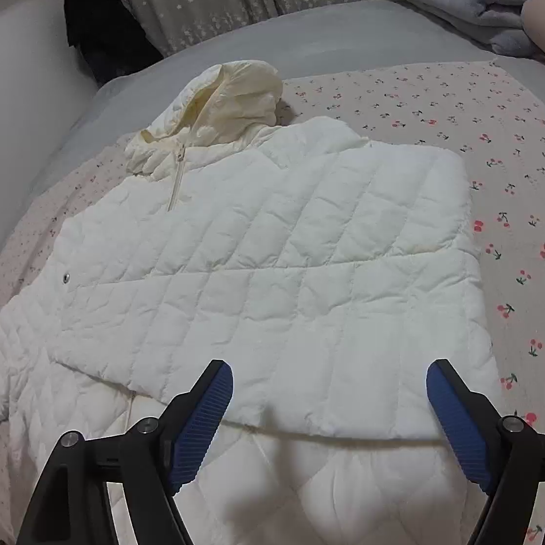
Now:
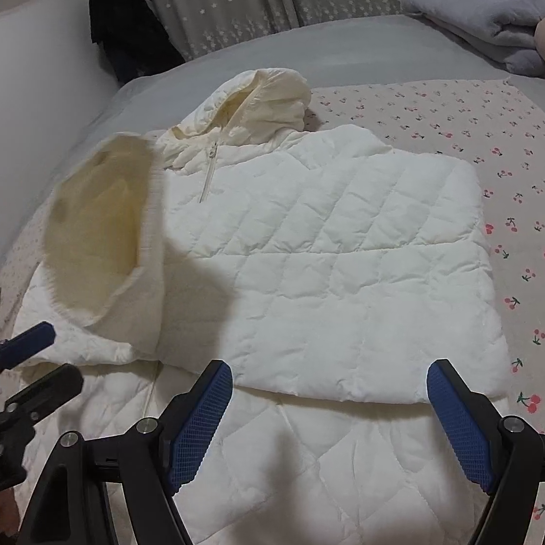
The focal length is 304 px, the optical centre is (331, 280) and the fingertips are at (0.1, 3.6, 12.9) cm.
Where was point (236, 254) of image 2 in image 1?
[199, 271]
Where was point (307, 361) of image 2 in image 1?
[274, 391]
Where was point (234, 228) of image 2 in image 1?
[197, 241]
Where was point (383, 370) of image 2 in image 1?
[356, 403]
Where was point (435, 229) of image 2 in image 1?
[414, 236]
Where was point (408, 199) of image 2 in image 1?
[383, 202]
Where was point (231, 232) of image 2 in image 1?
[194, 246]
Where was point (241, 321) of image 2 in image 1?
[205, 346]
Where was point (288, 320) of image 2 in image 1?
[255, 346]
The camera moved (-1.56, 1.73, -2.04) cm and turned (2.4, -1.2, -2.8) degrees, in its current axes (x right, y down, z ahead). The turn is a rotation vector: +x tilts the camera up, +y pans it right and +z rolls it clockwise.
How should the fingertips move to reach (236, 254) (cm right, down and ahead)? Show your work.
Match in image 1: (199, 271)
Lens distortion: too large to triangulate
Estimated depth ≈ 21.6 cm
Right of the camera ≈ -7.0 cm
Down from the camera ≈ -1.9 cm
From the fingertips = (right, down, depth) - fingertips = (-7.0, -1.9, 21.6) - (0.1, 3.6, 12.9) = (-7.1, -5.5, 8.7) cm
Is that point where the fingertips would close? no
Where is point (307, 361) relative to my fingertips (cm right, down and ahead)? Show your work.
Match in image 1: (274, 391)
Lens distortion: too large to triangulate
Estimated depth ≈ 16.8 cm
Right of the camera = (x - centre x) × depth / focal length = (307 - 331) × 16.8 / 304 = -1.3 cm
Down from the camera = (y - centre y) × depth / focal length = (361 - 280) × 16.8 / 304 = 4.5 cm
From the fingertips = (right, down, depth) - fingertips = (-1.3, 4.5, 16.8) - (0.1, 3.6, 12.9) = (-1.4, 0.9, 3.9) cm
Is that point where the fingertips would close? no
